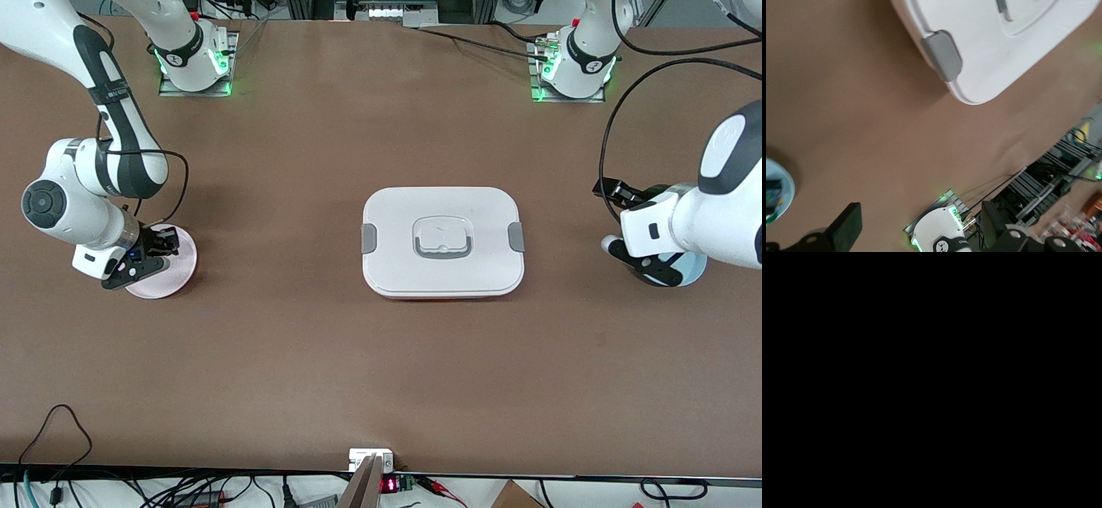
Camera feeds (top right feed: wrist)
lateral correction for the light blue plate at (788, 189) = left
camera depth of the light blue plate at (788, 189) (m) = 0.381
